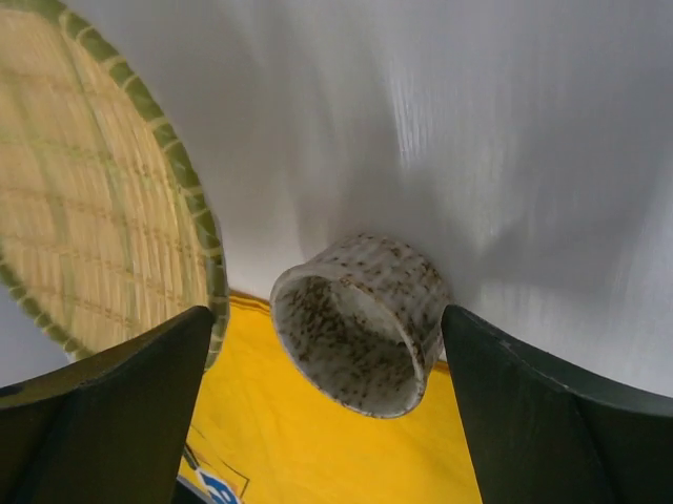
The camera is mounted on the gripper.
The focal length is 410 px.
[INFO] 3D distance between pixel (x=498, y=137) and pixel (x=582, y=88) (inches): 1.0
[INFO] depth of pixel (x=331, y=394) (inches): 6.9
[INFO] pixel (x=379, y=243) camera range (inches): 6.4
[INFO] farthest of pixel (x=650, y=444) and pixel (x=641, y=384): pixel (x=641, y=384)
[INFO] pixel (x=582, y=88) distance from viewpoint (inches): 4.3
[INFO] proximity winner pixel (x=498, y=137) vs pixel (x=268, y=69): pixel (x=498, y=137)
